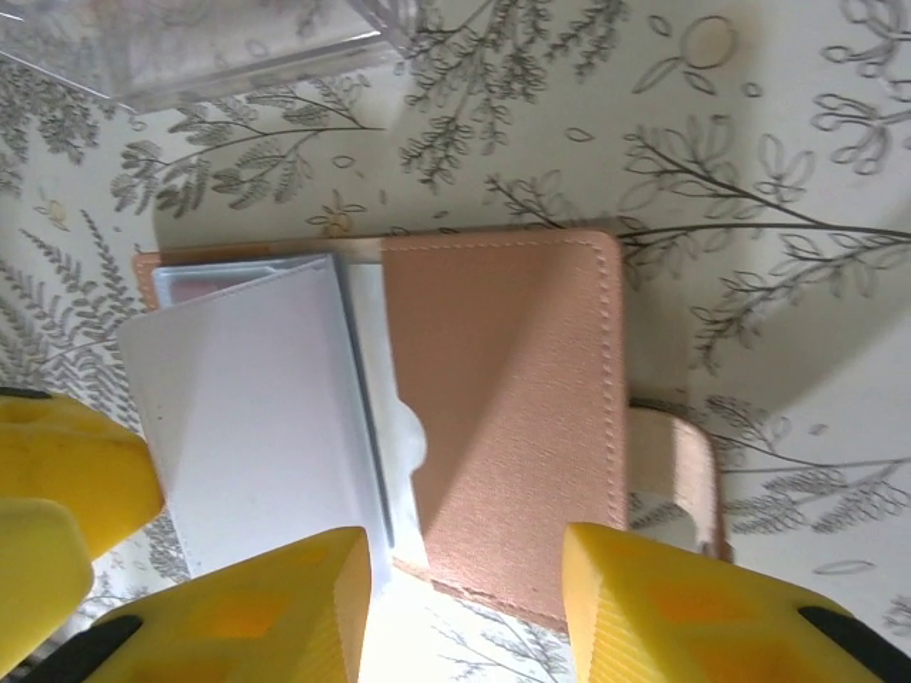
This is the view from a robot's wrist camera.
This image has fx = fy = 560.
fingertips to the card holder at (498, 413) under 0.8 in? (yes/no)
no
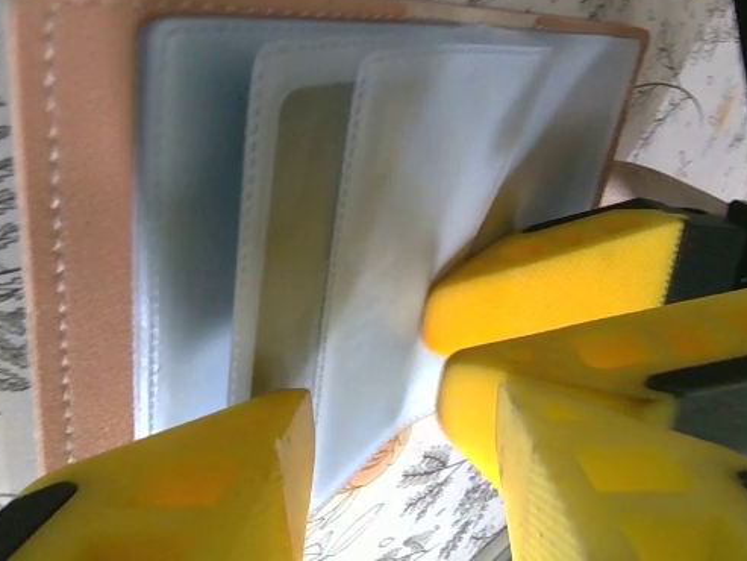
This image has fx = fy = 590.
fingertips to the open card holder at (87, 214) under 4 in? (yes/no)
yes
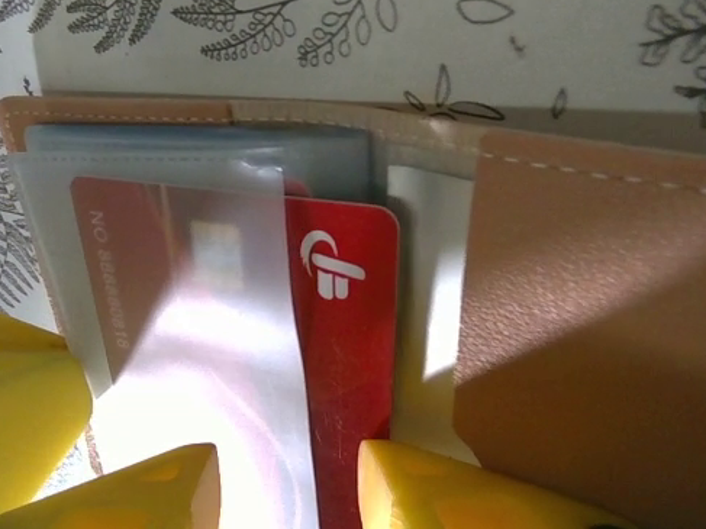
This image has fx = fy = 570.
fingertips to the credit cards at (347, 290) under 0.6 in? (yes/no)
no
